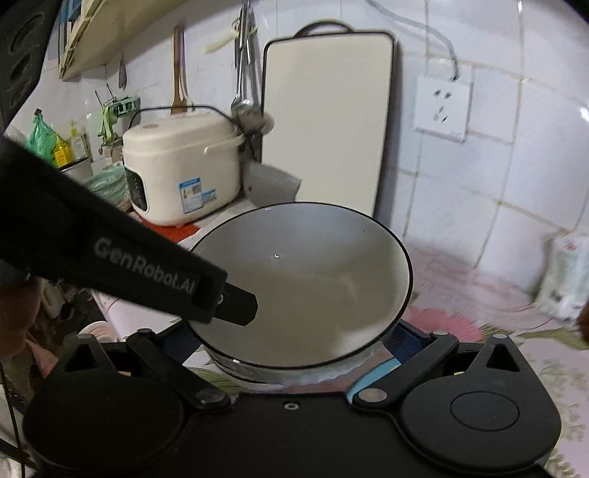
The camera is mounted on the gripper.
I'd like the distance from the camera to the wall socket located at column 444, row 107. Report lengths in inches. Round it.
About 13 in
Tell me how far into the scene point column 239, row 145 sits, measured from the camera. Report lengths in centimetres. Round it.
About 57 cm
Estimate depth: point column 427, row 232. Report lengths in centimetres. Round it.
About 45 cm
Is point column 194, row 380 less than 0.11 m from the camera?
Yes
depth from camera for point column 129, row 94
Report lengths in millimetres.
About 934 mm
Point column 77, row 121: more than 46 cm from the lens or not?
Yes
